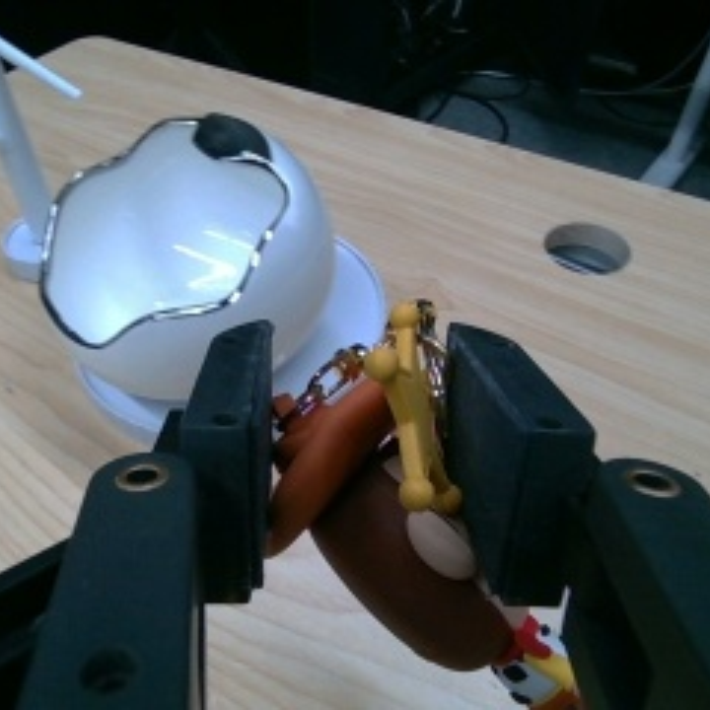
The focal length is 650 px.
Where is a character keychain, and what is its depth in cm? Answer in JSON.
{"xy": [365, 492], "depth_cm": 9.7}
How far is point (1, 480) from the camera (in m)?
0.303
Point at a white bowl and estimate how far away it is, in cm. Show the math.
Pixel: (205, 273)
Endpoints: (65, 334), (315, 187)
Apparent size = sqrt((315 - 65)**2 + (334 - 187)**2) = 290 px
Real size ~ 12.1 cm
Distance = focal length * real size / apparent size = 650 * 12.1 / 290 = 27.1 cm
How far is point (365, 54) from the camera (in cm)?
147.7
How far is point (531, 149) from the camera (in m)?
1.588
